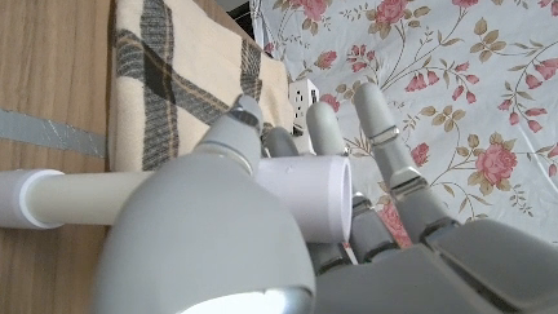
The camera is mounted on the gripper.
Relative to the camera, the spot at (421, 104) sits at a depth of 0.525 m.
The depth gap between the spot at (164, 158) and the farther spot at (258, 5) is 0.412 m.
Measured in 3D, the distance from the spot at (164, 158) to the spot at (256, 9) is 0.511 m.
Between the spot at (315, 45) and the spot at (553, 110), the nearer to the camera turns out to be the spot at (553, 110).
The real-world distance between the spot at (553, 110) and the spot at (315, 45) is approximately 0.427 m.
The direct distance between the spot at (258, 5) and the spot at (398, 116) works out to 0.377 m.
